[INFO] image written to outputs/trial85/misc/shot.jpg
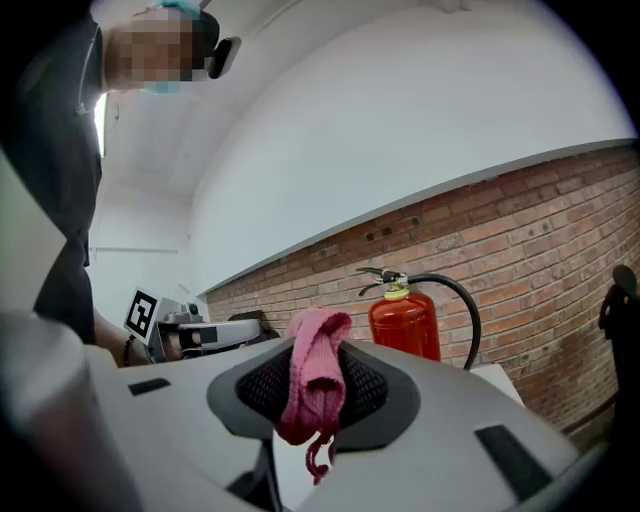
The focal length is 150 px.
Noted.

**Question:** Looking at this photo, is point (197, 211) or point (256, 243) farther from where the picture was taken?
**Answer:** point (197, 211)

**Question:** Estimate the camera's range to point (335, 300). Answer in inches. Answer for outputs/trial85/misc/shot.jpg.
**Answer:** roughly 28.7in

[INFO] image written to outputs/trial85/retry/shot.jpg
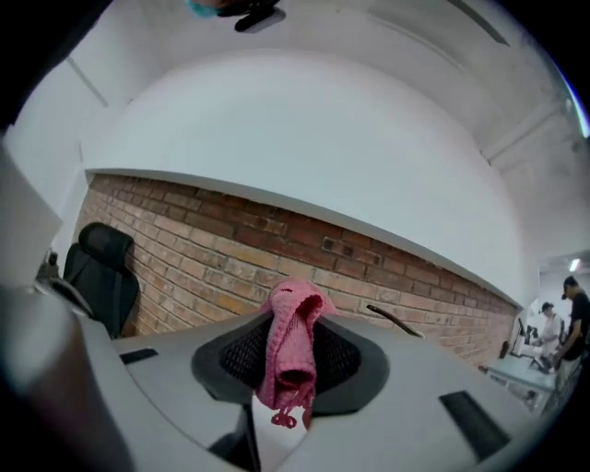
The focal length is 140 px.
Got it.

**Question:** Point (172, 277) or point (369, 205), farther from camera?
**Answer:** point (172, 277)

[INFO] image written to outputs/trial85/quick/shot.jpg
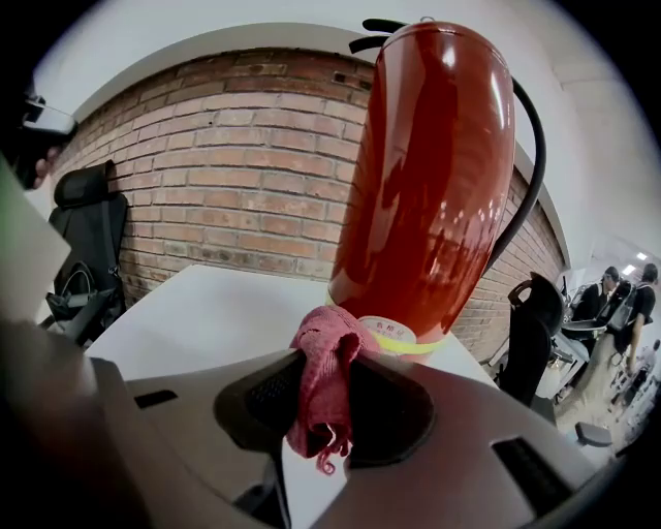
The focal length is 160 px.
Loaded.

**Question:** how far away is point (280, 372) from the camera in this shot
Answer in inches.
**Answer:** roughly 2.7in

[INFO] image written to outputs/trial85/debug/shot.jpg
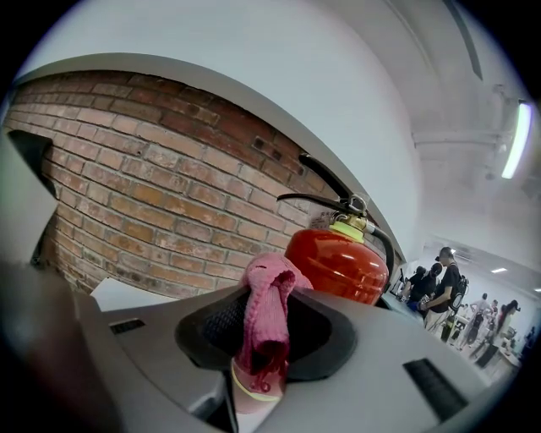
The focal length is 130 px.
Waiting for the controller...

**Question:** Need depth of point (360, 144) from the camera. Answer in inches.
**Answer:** roughly 16.4in

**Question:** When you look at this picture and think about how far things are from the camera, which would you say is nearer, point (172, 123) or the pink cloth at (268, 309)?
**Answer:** the pink cloth at (268, 309)

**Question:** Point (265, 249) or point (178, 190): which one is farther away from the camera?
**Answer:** point (265, 249)

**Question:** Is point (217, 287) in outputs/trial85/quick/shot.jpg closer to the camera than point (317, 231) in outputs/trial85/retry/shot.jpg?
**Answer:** yes

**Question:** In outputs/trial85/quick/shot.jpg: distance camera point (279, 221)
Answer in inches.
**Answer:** roughly 16.7in

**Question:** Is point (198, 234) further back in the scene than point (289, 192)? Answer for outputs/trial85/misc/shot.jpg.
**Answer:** yes

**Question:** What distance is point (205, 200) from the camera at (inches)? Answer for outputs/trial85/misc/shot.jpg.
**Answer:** roughly 62.7in

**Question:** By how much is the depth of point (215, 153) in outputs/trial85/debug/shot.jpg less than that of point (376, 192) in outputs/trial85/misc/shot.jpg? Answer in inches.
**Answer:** 5.5in

